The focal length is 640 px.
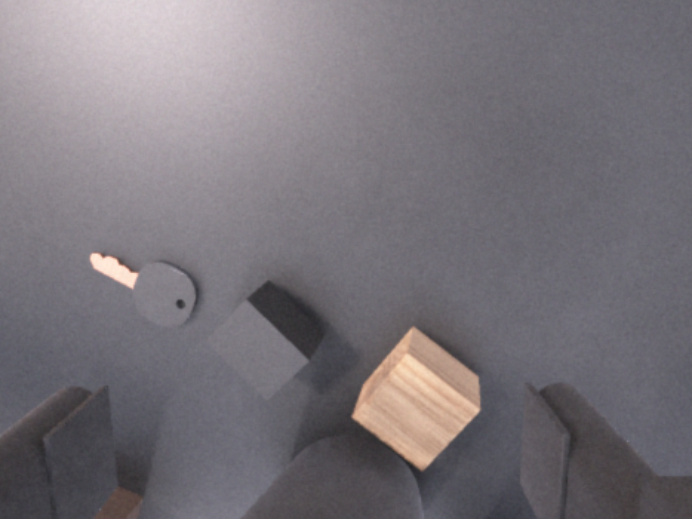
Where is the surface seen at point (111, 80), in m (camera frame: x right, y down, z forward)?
(-0.087, -0.066, 0.242)

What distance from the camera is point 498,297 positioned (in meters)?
0.23

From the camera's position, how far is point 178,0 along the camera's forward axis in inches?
9.12

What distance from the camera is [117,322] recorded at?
0.868ft

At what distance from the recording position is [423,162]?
0.23 meters

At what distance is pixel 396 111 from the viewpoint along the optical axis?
227 mm

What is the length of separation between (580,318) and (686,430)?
0.196 feet

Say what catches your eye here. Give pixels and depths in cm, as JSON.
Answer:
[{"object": "cube", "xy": [418, 399], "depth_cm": 21.5}, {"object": "key", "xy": [154, 288], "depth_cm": 25.4}]

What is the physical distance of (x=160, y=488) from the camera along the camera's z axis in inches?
11.00

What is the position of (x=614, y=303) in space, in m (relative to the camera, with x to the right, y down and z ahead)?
(0.097, 0.016, 0.228)

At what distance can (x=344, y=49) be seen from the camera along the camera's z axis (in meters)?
0.23

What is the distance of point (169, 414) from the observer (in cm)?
27.0
